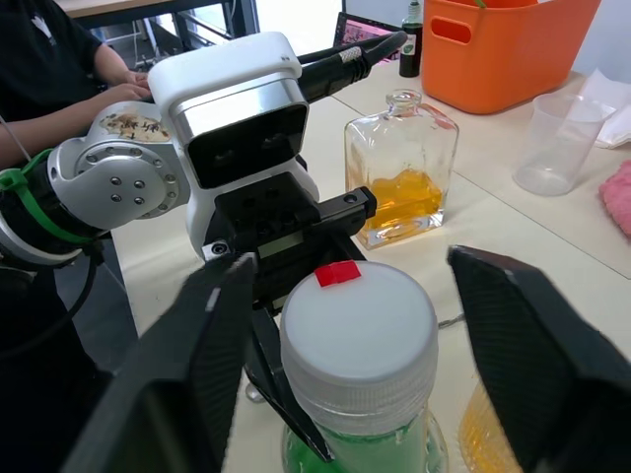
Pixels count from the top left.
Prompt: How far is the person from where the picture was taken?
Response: The person appears at a camera distance of 93.1 cm.

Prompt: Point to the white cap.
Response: 361,315

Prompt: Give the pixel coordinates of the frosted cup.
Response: 552,149

